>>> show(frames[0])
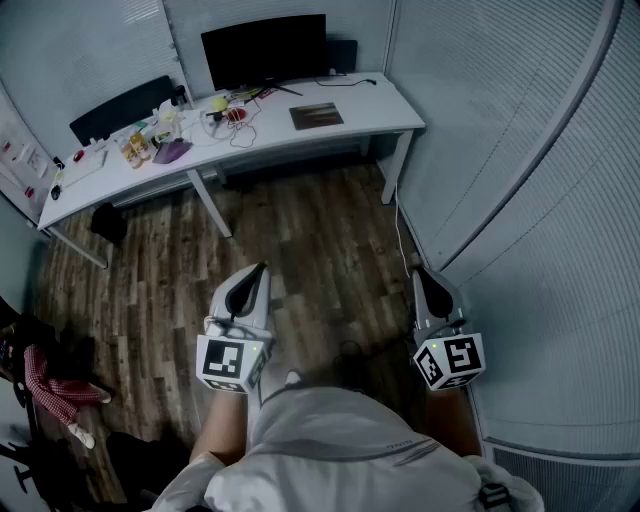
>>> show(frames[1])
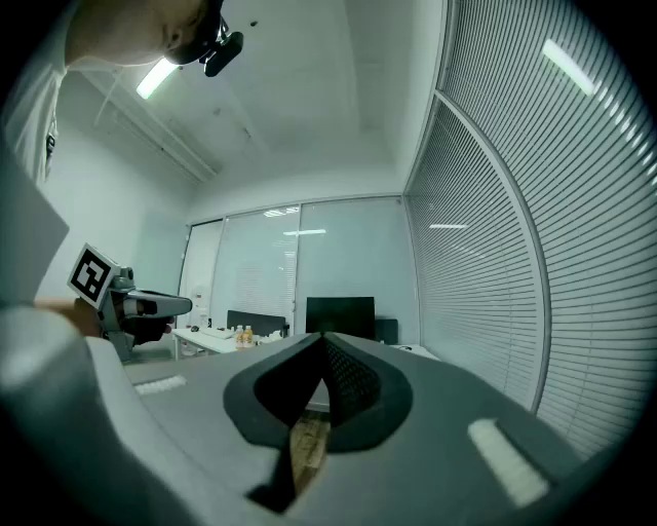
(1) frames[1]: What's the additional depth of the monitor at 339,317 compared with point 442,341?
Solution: 0.40 m
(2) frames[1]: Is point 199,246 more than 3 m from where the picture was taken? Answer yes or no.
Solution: no
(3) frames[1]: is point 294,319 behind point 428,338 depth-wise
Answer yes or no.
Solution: yes
